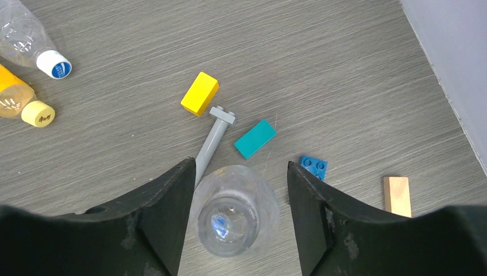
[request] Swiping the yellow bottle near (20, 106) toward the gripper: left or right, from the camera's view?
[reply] Right
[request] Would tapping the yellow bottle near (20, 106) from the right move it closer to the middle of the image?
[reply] No
